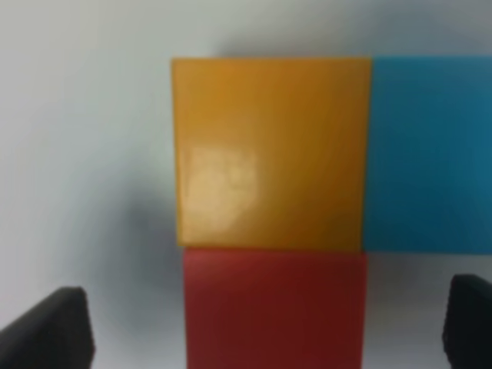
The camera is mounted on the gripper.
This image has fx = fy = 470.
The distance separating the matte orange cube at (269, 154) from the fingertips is 4 cm.
